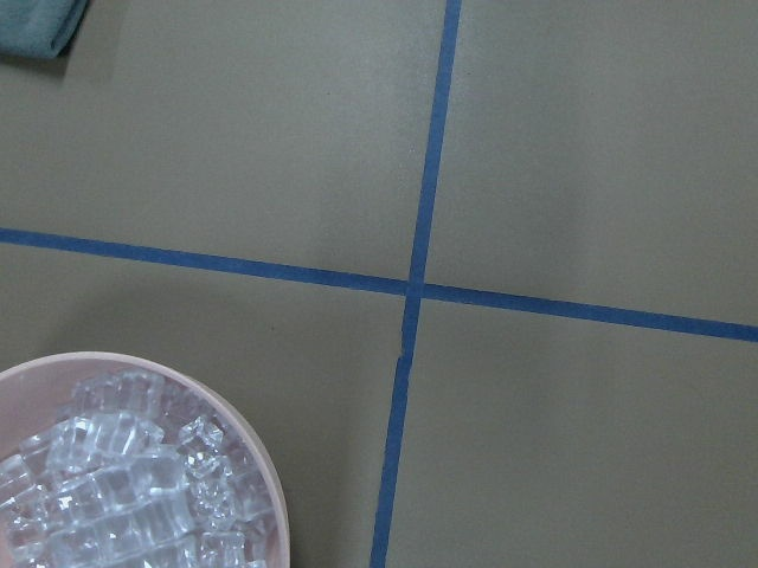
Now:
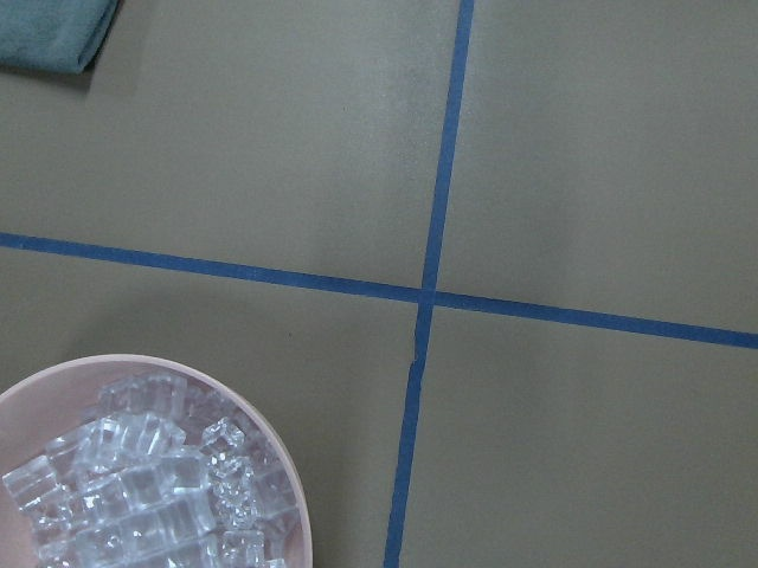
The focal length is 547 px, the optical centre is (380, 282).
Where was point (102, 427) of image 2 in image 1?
[75, 426]
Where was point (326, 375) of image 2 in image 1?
[310, 371]
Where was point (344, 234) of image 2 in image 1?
[328, 225]
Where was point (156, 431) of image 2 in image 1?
[131, 430]
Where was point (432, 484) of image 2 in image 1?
[420, 482]
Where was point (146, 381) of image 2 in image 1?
[120, 378]
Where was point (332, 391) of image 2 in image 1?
[316, 386]
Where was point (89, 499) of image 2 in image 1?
[64, 500]
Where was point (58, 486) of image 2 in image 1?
[33, 486]
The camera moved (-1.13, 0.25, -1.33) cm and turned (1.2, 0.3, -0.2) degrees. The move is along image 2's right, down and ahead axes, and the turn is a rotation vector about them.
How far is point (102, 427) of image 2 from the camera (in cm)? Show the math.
Same point in image 1: (75, 426)
Lens distortion: small
With the camera's turn undone = (75, 426) rotated by (-1.2, -0.3, 0.2) degrees = (69, 438)
Disparity in x = 69 - 102 = -33 px
Pixels from centre = 69 - 380 = -311 px
Depth = (focal length · move right - pixels from centre · move ahead) / disparity = (547 · (-1.13) - (-311) · (-1.33)) / (-33) = (-618.11 - 413.63) / (-33) = -1031.74 / (-33) = 31.3 cm
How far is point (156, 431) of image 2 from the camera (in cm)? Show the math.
Same point in image 1: (131, 430)
Lens distortion: small
With the camera's turn undone = (131, 430) rotated by (-1.2, -0.3, 0.2) degrees = (126, 442)
Disparity in x = 126 - 156 = -30 px
Pixels from centre = 126 - 380 = -254 px
Depth = (focal length · move right - pixels from centre · move ahead) / disparity = (547 · (-1.13) - (-254) · (-1.33)) / (-30) = (-618.11 - 337.82) / (-30) = -955.93 / (-30) = 31.9 cm
